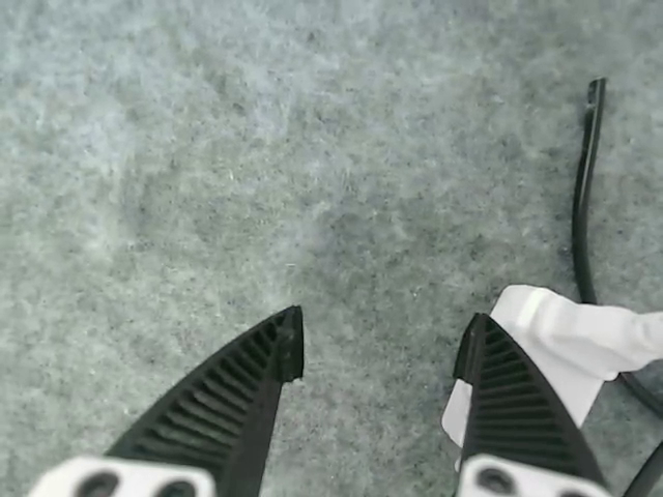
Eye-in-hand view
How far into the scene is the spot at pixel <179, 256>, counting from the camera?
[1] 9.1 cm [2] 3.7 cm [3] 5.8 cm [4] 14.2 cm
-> 4
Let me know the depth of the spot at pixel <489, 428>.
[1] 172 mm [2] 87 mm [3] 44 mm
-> 2
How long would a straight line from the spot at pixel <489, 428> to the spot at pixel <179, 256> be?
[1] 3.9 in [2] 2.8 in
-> 1
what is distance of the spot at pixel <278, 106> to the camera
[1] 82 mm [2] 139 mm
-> 2
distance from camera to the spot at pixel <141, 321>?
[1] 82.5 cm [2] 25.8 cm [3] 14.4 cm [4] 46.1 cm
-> 3
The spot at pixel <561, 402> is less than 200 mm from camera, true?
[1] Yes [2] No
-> 1
